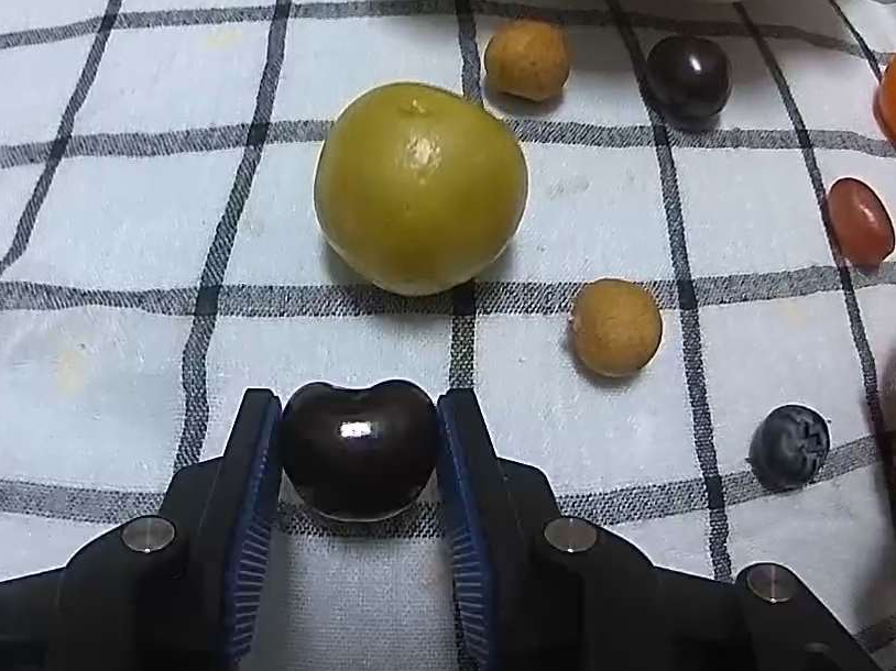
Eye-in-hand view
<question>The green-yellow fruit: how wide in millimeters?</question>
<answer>45 mm</answer>
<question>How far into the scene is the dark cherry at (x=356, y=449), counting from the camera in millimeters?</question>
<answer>110 mm</answer>
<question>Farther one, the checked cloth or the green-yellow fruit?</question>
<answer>the checked cloth</answer>
